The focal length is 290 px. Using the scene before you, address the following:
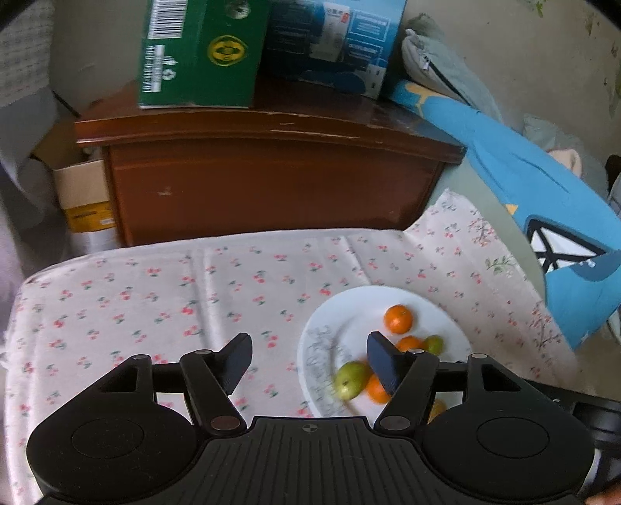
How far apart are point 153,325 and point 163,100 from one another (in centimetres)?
21.6

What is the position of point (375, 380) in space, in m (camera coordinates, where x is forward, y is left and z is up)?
(0.234, -0.056, -0.097)

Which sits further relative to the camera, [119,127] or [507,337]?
[507,337]

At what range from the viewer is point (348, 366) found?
0.782ft

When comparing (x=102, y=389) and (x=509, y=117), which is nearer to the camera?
(x=102, y=389)

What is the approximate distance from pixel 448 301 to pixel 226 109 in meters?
0.35

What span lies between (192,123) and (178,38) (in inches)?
3.43

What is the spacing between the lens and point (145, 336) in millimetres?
240

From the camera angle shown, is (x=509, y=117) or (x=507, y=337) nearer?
(x=507, y=337)

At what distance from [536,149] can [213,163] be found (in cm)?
39.0

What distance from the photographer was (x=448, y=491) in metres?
0.04

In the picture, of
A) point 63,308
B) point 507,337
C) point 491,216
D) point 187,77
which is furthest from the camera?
point 491,216

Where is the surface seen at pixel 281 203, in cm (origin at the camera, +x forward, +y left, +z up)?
(35.2, 3.6, 8.0)

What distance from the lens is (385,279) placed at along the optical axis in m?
0.37

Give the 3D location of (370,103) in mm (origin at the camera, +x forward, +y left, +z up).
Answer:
(399, -93, 260)

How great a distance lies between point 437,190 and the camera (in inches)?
16.50

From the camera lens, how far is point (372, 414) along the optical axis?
0.758 ft

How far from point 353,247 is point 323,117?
7.12 inches

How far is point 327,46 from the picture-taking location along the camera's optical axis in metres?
0.40

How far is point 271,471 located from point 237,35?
285 mm

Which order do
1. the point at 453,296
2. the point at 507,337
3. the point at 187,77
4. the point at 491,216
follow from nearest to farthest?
the point at 187,77, the point at 507,337, the point at 491,216, the point at 453,296

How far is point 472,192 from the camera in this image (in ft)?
1.18

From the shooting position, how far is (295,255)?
358 millimetres
